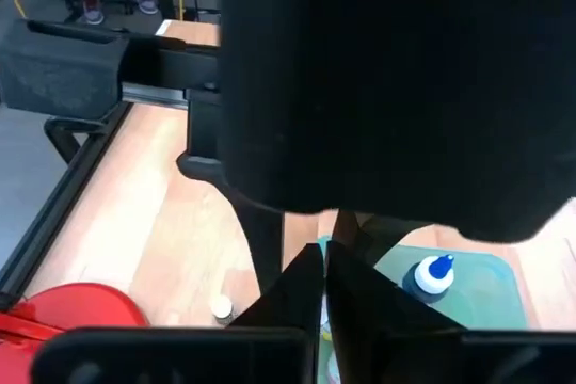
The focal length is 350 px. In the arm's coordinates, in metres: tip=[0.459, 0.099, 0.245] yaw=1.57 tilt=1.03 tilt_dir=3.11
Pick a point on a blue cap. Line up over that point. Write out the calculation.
Blue cap: at (435, 274)
Spot straight below the gripper: below the image
Error right in the image: about 0.109 m
Error up in the image: about 0.069 m
Image right, in the arm's axes = (cos(yaw), sin(yaw)) = (cos(1.57), sin(1.57)) = (0.001, 1.000)
Image up, in the arm's axes = (-sin(yaw), cos(yaw)) = (-1.000, 0.001)
Move = error right * image right + error up * image up = 0.109 * (0.001, 1.000) + 0.069 * (-1.000, 0.001) = (-0.069, 0.109) m
New position = tip + move = (0.459, 0.099) + (-0.069, 0.109) = (0.390, 0.208) m
Length of the move = sqrt((-0.069)^2 + 0.109^2) = 0.129 m
Already lined up (within 0.02 m)? 0.129 >= 0.02, so no
